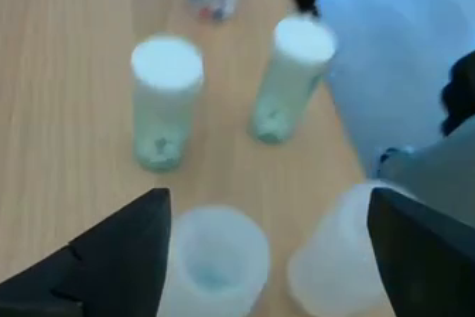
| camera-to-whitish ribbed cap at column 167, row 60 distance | 17.0 cm |
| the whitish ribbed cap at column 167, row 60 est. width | 2.5 cm |
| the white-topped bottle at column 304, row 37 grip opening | 2.2 cm |
